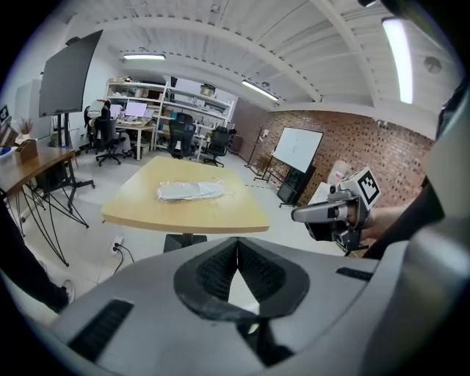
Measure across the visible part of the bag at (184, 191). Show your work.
Actual size ≈ 28.6 cm
Opposite edges: (156, 192), (225, 190)
Size in pixels = √((225 - 156)² + (192 - 190)²) = 69 px
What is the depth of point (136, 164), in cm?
178.3
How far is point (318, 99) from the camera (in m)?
1.975
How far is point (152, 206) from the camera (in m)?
0.302
